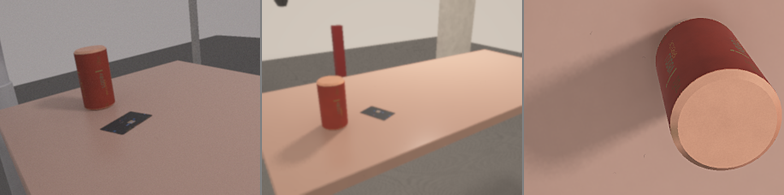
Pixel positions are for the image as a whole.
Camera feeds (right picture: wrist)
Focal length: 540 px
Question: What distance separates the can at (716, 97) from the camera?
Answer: approximately 0.310 meters

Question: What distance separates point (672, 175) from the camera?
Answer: approximately 0.469 meters

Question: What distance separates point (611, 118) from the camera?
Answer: approximately 0.444 meters

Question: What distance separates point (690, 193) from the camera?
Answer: approximately 0.478 meters

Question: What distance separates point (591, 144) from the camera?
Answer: approximately 0.452 meters

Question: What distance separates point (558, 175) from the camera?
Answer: approximately 0.461 meters

